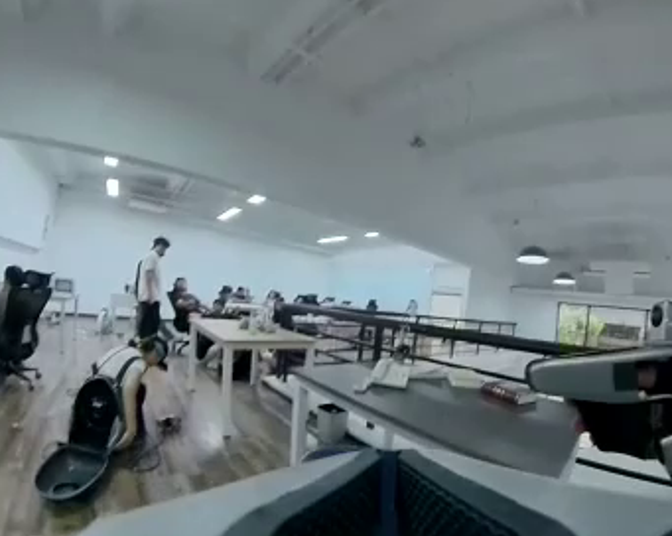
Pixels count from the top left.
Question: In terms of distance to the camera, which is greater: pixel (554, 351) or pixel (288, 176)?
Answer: Pixel (288, 176).

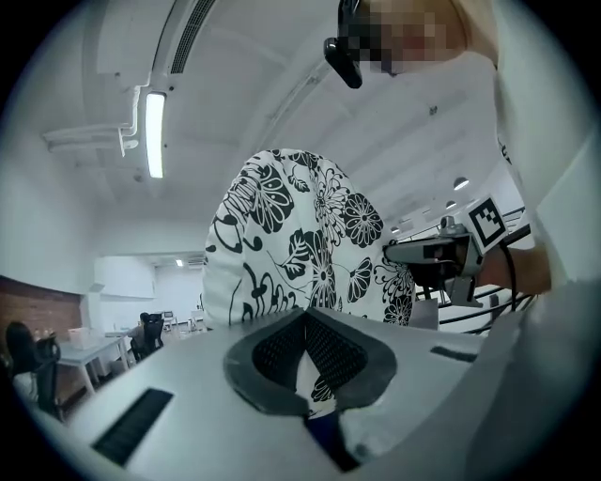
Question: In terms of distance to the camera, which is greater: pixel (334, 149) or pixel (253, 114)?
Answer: Pixel (334, 149).

